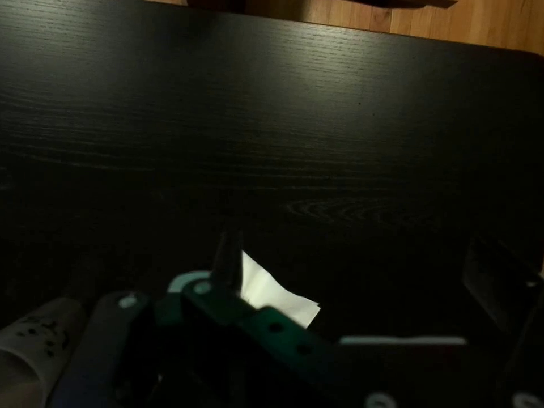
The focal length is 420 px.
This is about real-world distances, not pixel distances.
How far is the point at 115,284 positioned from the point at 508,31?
1.359 m

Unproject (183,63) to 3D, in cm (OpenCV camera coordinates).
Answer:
(-10.9, -17.4, 51.4)

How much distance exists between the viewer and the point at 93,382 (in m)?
0.082

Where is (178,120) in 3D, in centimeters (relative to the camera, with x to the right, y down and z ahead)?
(-11.7, -10.4, 52.3)

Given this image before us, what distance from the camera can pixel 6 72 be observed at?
19.63 inches

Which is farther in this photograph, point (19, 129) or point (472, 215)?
point (472, 215)

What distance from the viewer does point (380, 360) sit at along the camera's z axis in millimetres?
90

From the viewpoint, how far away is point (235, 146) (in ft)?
1.749

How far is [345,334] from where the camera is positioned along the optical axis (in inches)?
22.91

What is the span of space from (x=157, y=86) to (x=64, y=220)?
0.679 feet

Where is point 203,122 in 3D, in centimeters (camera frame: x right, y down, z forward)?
(-8.6, -10.3, 52.6)

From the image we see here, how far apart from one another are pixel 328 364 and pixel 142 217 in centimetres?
49.1

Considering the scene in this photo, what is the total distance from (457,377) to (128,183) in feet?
1.638

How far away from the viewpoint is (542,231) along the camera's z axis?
58.5 cm

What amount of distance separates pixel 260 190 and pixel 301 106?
12.1 centimetres

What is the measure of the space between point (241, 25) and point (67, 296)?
412 mm

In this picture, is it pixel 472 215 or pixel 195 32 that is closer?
pixel 195 32

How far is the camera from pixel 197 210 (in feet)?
1.775

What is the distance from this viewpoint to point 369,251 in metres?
0.568

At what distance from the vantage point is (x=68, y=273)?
541 millimetres
